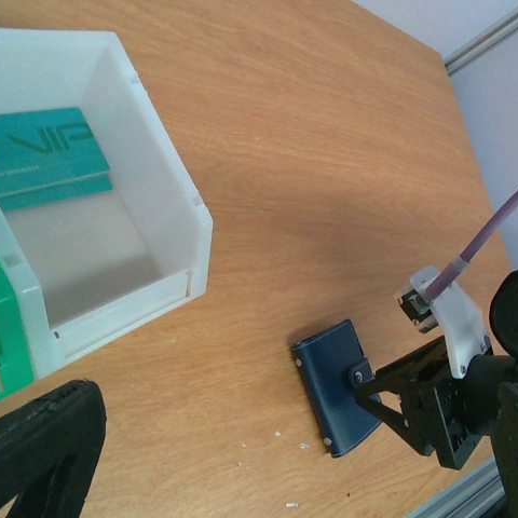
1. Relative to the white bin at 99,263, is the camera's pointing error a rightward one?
yes
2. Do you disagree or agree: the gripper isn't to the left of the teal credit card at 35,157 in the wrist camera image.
agree
